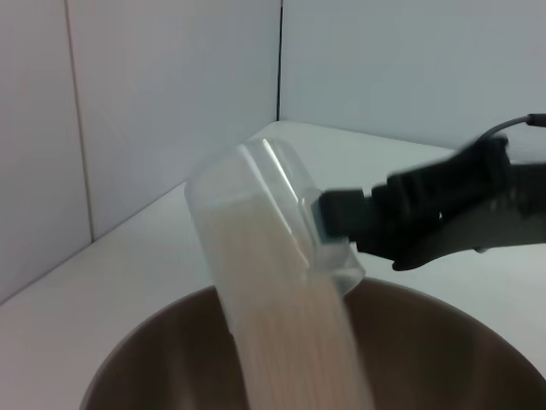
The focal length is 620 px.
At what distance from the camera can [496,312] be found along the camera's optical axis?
1.648ft

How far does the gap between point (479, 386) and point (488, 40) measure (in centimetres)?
52.3

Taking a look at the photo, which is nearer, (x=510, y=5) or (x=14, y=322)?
(x=14, y=322)

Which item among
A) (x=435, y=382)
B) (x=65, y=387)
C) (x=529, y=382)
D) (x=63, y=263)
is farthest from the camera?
(x=63, y=263)

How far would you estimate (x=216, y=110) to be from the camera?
0.74 metres

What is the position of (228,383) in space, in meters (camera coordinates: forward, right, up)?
(0.374, -0.026, -0.106)

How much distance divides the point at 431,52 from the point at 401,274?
1.152 feet

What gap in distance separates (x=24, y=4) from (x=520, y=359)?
399mm

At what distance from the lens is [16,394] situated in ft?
1.36

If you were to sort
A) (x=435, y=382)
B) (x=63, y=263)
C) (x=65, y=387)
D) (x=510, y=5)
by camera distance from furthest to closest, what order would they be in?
(x=510, y=5), (x=63, y=263), (x=65, y=387), (x=435, y=382)

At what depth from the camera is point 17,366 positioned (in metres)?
0.44

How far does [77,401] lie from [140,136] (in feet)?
0.92

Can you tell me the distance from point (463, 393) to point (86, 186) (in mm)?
364

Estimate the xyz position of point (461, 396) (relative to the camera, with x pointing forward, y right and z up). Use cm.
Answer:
(34.5, 10.3, -10.5)

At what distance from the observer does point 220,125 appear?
75.6 cm

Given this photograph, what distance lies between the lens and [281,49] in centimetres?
86.0

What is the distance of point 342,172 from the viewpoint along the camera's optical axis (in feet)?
2.44

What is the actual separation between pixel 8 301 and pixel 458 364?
1.140ft

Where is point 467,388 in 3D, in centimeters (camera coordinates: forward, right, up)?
(34.3, 10.6, -10.0)

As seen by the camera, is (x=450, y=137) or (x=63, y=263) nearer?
(x=63, y=263)

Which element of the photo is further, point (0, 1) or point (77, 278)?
point (77, 278)

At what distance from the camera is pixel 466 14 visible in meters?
0.74

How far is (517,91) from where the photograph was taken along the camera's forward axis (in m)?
0.76
